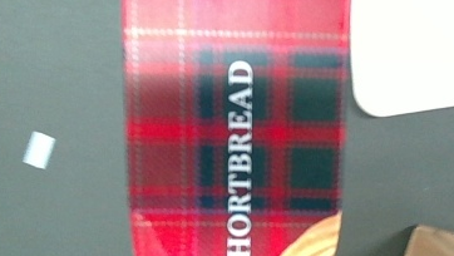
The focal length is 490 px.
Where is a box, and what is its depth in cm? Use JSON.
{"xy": [237, 201], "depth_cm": 8.4}
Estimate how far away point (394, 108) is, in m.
0.56
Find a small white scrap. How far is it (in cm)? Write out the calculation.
Pixel: (36, 151)
Edges: (33, 166), (45, 134)
Span in pixels = sqrt((45 - 33)^2 + (166 - 134)^2) = 34 px
Actual span ≈ 3.8 cm
Depth = focal length * actual span / span in pixels = 490 * 3.8 / 34 = 54.8 cm
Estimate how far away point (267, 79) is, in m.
0.08
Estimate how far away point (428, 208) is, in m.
0.60
